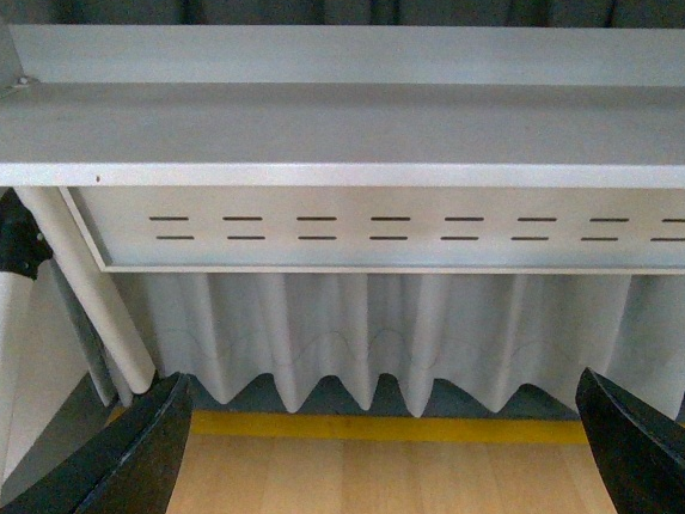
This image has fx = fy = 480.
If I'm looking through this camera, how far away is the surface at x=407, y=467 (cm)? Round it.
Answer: 73 cm
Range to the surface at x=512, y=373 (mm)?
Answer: 775 mm
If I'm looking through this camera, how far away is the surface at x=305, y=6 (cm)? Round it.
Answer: 55 cm
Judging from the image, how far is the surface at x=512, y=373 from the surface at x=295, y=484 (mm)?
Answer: 386 mm
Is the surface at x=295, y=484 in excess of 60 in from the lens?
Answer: no
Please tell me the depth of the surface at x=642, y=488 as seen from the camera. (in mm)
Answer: 79 mm
